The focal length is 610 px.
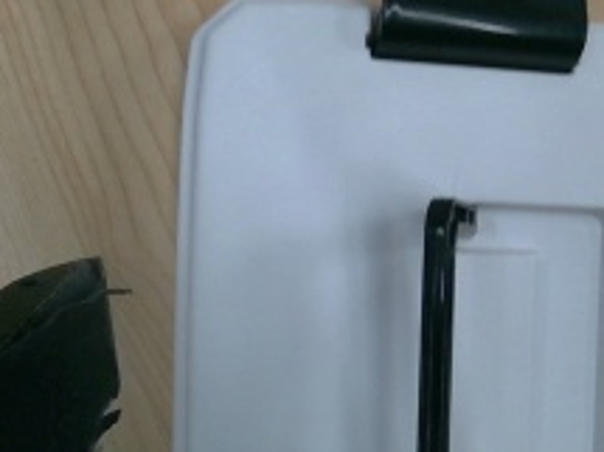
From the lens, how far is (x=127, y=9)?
21.3 centimetres

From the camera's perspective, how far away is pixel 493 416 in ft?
0.635

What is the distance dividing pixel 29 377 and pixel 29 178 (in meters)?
0.152

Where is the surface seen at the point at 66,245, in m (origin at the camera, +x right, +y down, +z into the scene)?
(-0.077, 0.007, 0.210)

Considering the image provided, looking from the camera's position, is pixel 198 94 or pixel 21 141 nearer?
pixel 198 94

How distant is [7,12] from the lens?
211 mm

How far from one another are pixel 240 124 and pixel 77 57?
2.58 inches

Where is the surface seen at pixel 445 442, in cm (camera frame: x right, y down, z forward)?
(3.7, 5.6, 15.3)

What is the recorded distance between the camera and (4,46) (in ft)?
0.690

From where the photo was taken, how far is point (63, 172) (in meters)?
0.211

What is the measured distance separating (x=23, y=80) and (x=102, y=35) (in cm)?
2.9

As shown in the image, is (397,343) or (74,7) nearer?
(397,343)

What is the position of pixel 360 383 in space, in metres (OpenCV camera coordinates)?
(0.019, 0.049, 0.188)

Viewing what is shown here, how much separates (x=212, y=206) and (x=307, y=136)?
0.118 ft

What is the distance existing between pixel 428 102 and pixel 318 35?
40mm

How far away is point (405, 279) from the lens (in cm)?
19.0

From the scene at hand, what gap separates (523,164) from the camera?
0.193m

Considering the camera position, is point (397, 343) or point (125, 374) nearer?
point (397, 343)

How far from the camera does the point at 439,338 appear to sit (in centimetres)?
15.3

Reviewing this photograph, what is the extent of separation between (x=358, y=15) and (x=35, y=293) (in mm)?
141

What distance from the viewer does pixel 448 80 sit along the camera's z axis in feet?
0.627
